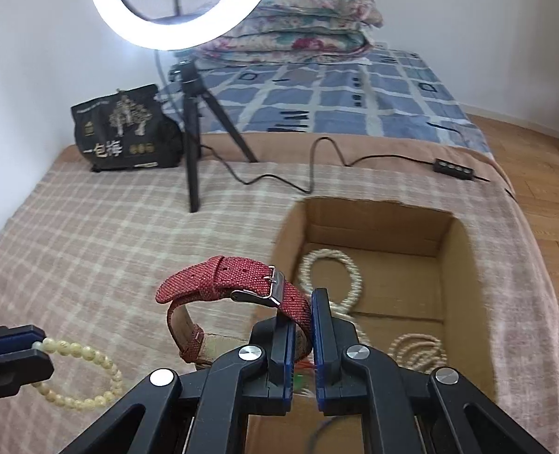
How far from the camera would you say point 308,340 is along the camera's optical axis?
0.324 ft

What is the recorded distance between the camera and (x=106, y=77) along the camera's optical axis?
646 mm

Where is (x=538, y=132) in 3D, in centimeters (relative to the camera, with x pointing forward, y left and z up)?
(110.9, -152.2, 56.4)

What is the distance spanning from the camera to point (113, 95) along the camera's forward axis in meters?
0.39

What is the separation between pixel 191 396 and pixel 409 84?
932mm

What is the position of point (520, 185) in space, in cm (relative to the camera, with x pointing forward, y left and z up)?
(81.4, -92.7, 15.9)

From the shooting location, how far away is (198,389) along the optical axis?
0.07 meters

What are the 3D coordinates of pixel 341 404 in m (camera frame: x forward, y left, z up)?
(0.065, -0.016, -0.047)

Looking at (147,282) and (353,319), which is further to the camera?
(147,282)

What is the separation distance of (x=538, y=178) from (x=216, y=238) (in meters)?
1.29

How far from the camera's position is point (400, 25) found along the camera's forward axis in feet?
3.45

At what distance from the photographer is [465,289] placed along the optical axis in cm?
20.2

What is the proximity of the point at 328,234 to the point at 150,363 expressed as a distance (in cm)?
22.1

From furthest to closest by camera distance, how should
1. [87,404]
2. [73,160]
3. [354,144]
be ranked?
[73,160]
[354,144]
[87,404]

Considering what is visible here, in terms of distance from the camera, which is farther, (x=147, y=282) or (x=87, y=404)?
(x=147, y=282)

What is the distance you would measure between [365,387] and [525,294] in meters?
0.29

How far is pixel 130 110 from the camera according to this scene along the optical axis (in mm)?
401

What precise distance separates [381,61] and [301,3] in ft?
1.32

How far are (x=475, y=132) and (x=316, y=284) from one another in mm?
534

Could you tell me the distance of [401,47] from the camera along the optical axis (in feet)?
3.73

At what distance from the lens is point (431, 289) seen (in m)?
0.25

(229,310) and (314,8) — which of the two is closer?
(229,310)

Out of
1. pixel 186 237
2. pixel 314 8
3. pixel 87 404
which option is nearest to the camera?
pixel 87 404
